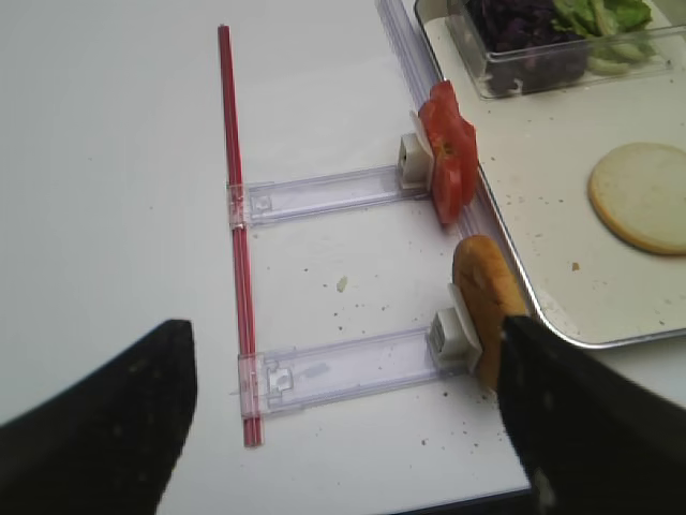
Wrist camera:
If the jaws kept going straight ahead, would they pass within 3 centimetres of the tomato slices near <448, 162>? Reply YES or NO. NO
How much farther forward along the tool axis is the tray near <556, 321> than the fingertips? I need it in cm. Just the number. 19.5
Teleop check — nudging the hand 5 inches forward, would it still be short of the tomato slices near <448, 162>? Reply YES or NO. YES
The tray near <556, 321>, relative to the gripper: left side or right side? right
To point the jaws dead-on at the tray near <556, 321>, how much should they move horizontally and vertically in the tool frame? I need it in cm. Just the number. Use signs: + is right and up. 14.0, -10.9
